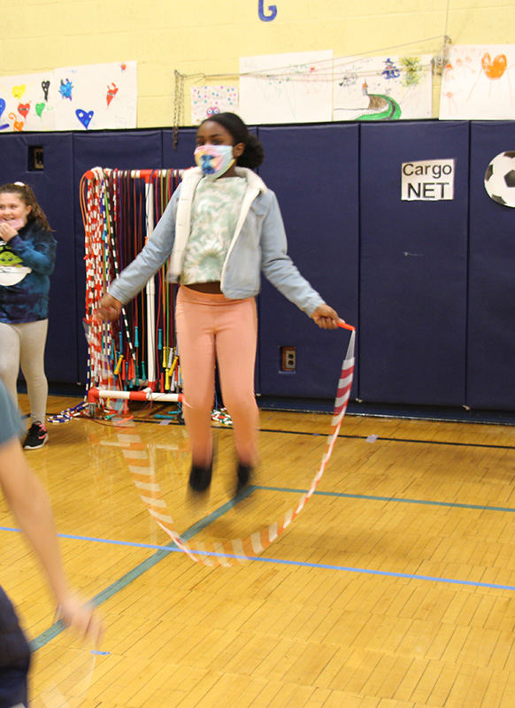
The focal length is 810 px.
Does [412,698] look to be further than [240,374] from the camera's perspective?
No

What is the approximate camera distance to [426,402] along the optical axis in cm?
548

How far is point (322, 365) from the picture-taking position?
5.64m

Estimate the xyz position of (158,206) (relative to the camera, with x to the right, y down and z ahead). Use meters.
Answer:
(-0.68, -1.01, 5.55)

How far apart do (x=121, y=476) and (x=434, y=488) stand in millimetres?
1596

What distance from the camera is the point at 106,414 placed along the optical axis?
18.4 ft

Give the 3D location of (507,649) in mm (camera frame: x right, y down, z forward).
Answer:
(740, 873, 2389)

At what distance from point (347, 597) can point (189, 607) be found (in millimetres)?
536

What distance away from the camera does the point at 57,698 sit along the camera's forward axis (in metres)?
2.13

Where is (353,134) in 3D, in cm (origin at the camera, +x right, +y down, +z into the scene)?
(64, -146, 537)

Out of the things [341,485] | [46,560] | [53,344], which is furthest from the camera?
[53,344]

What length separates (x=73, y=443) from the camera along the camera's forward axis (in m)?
4.87

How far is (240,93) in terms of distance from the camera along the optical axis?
18.5ft

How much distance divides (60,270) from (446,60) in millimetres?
3101

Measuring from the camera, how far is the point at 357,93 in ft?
17.7

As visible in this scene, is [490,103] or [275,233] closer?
[275,233]

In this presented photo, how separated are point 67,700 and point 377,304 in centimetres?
382

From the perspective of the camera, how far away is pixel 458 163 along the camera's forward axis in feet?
17.2

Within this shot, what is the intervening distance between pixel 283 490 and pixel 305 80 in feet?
9.75

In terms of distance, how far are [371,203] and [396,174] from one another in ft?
0.81

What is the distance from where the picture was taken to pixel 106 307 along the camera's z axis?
9.82 feet

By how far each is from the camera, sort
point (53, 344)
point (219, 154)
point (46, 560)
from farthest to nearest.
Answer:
point (53, 344) → point (219, 154) → point (46, 560)

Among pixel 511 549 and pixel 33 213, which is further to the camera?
pixel 33 213
